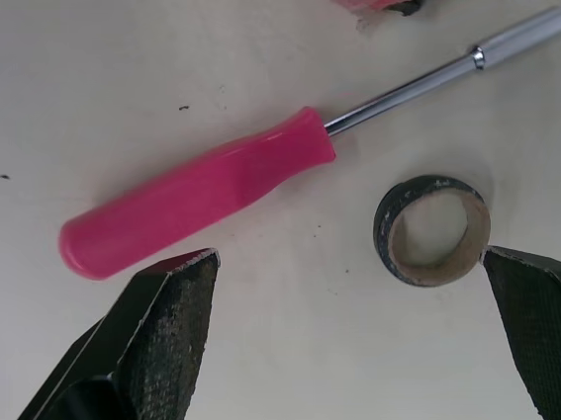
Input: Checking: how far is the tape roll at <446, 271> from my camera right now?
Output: Depth: 149 mm.
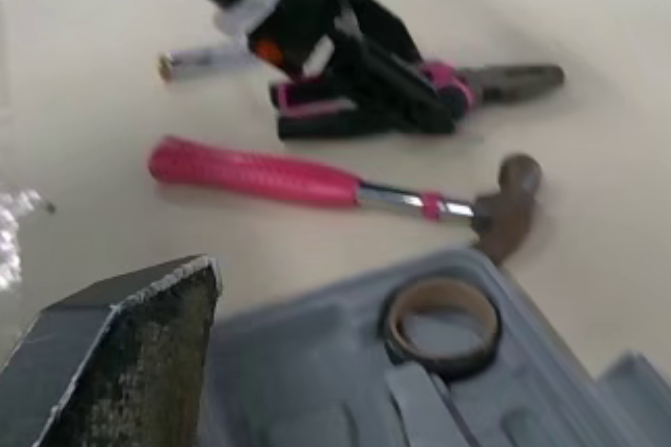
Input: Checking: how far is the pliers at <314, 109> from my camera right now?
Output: Depth: 402 mm.
